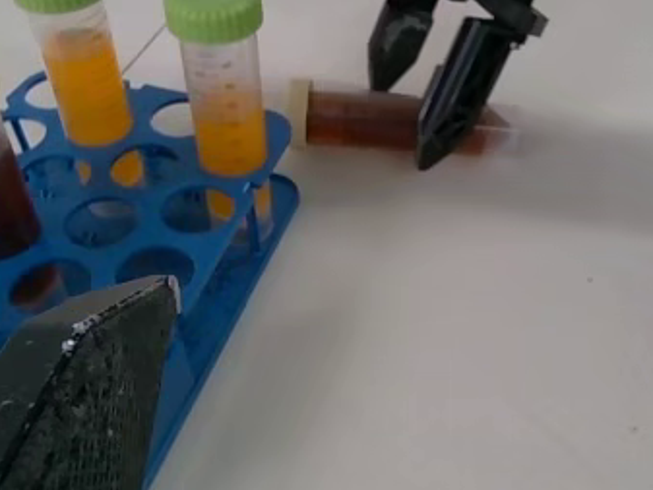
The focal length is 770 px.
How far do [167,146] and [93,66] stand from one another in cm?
4.3

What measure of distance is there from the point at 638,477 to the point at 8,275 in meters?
0.233

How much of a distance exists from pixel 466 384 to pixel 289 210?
0.385 ft

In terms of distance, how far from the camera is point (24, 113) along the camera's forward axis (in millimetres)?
344

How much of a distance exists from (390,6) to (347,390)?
0.189 meters

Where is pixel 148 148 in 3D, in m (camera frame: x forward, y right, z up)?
(0.330, -0.075, 0.041)

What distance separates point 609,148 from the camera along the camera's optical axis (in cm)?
39.7

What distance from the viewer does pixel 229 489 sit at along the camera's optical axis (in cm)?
26.2

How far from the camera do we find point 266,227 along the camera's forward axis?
13.41 inches

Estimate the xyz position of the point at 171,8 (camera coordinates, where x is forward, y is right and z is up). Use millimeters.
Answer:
(269, -53, 82)

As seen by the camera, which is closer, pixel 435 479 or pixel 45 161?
pixel 435 479

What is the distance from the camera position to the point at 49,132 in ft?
1.094

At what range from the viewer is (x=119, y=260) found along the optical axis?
11.04 inches

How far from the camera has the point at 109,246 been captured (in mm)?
285

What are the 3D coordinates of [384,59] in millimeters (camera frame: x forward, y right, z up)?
(380, 29, 92)

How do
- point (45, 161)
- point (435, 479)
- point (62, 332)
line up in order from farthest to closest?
point (45, 161), point (435, 479), point (62, 332)

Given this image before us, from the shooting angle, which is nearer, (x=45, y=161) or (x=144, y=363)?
(x=144, y=363)

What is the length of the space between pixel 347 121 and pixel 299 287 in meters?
0.095

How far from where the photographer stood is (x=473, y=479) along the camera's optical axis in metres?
0.265

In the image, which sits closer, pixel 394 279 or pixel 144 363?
pixel 144 363

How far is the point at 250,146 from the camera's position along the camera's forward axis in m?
0.310

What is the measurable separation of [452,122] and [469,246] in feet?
0.189

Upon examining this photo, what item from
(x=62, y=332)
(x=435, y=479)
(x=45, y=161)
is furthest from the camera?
(x=45, y=161)
